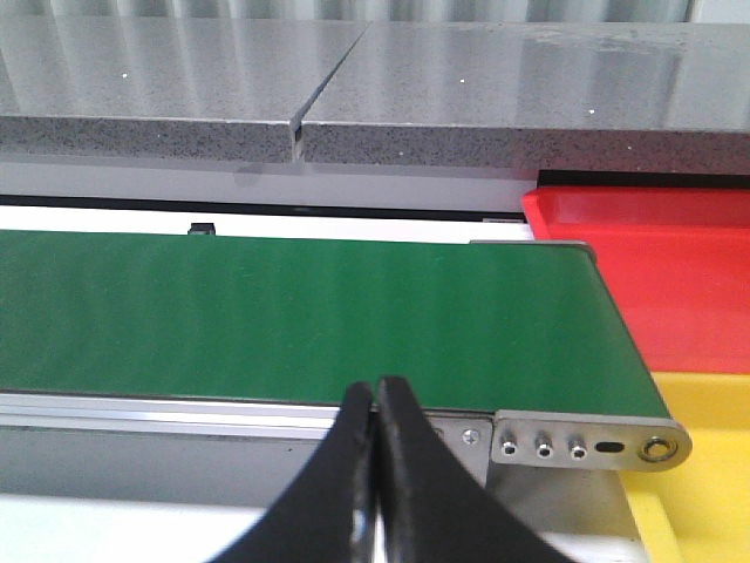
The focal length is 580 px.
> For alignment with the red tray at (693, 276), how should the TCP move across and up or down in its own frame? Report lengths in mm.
Right: 253 millimeters, then down: 99 millimeters
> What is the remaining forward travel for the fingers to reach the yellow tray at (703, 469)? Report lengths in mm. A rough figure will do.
150 millimeters
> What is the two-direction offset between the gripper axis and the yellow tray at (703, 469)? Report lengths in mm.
Right: 169 millimeters, then down: 134 millimeters
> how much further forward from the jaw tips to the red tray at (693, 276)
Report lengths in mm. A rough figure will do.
339 millimeters
